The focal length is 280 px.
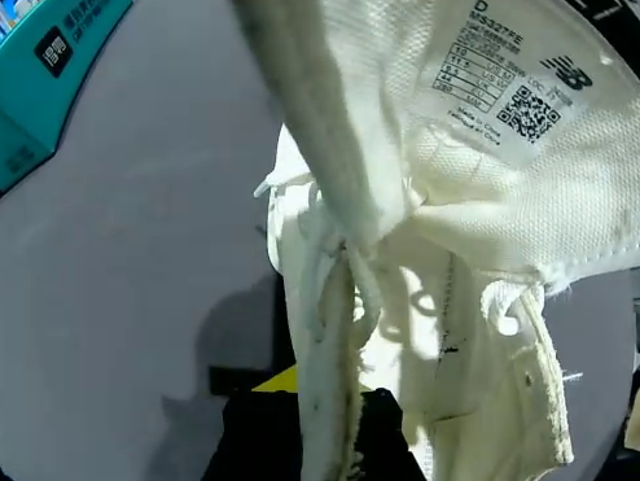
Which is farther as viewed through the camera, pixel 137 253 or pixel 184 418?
pixel 137 253

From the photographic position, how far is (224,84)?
7.35 inches

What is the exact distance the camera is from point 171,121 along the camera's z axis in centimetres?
17.6

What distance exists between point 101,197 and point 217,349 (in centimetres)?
14.6

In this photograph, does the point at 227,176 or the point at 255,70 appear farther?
the point at 255,70

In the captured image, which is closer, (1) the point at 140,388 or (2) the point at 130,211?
(1) the point at 140,388

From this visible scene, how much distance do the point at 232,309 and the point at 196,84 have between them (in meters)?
0.184

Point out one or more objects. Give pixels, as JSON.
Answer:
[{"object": "raised shoe tongue", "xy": [540, 123]}]

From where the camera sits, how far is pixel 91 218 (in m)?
0.154

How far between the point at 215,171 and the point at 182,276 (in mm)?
70

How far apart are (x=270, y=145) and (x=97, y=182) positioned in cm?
14.4

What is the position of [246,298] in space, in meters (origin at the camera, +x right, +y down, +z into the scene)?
(-0.041, 0.032, 0.146)

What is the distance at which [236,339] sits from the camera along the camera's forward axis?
140 millimetres

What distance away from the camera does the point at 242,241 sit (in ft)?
0.507

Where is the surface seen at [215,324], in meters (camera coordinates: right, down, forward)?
(-0.059, 0.046, 0.142)

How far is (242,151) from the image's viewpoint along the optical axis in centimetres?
17.0

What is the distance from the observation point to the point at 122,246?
0.492ft

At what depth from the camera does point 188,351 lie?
0.447 feet
